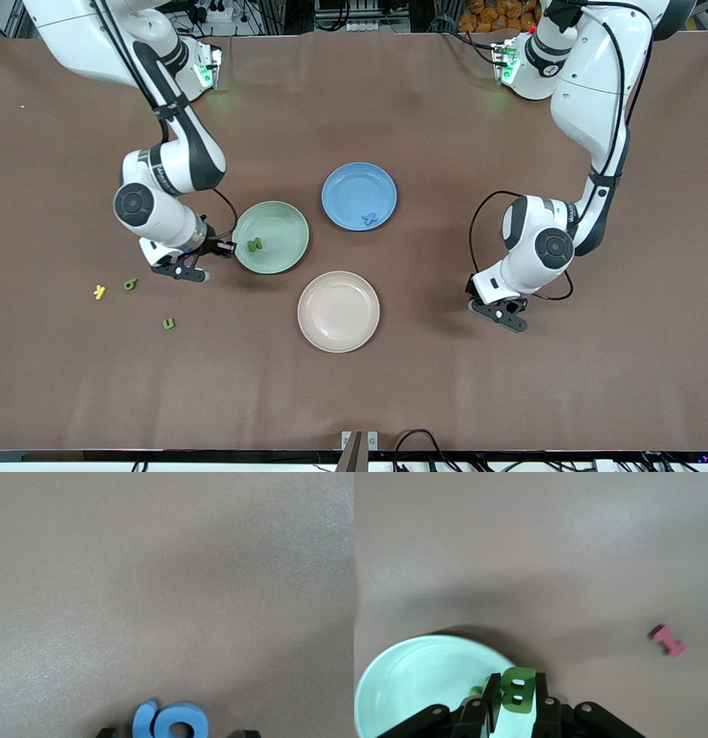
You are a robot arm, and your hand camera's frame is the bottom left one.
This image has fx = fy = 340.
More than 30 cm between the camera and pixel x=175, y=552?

no

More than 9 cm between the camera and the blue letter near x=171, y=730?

yes

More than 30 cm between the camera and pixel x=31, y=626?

no

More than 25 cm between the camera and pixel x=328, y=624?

no

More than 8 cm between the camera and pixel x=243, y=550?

yes

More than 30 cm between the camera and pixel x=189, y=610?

no

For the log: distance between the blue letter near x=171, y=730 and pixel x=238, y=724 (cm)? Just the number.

3.1

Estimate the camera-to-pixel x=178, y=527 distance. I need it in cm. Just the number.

15.7

